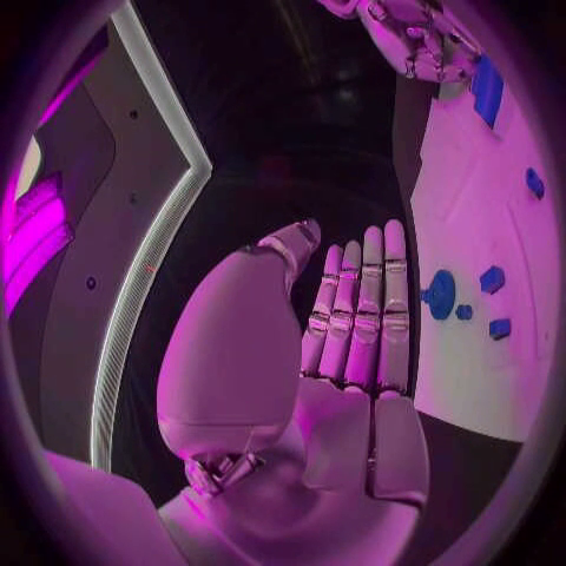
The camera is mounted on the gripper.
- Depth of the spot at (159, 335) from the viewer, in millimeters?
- The spot at (159, 335) sits about 761 mm away.
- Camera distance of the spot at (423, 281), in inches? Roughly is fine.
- Somewhere near 9 in.
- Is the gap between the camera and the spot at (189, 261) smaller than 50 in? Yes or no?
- yes
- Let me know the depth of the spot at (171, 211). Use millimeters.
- About 986 mm from the camera.
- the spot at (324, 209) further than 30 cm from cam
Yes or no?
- yes
